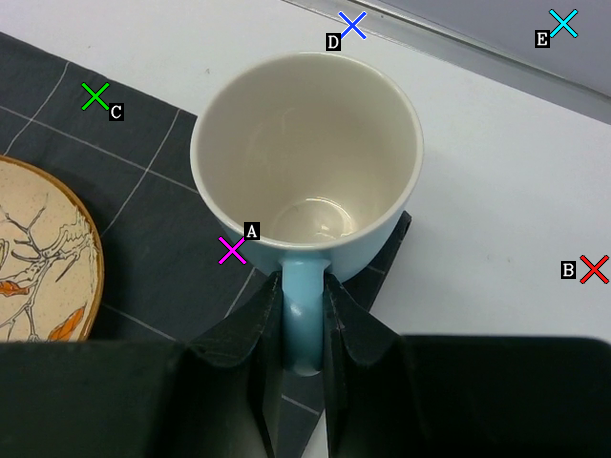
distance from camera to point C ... 27.3 cm
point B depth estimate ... 24.0 cm
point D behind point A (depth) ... 7.1 cm
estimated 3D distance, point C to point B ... 36.3 cm
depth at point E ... 26.6 cm
